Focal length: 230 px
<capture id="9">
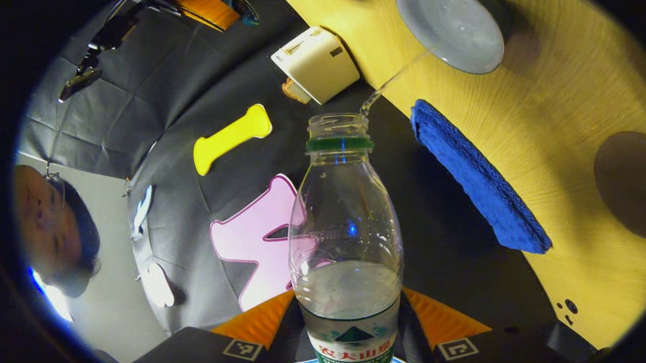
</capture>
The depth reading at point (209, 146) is 0.628 meters.
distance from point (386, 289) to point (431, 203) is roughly 0.335 meters
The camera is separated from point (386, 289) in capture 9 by 0.090 meters.
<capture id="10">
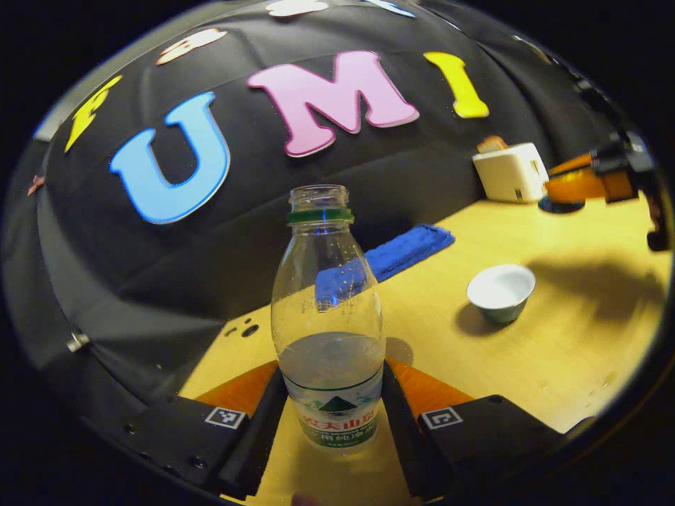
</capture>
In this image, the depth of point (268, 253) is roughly 0.498 meters.
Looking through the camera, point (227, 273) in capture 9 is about 0.473 meters away.
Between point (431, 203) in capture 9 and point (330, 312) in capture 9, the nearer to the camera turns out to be point (330, 312) in capture 9.
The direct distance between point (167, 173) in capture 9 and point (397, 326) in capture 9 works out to 0.836 meters.
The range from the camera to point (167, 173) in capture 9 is 0.666 meters.
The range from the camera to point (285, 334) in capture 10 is 0.095 meters.
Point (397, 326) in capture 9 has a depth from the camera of 0.096 meters.
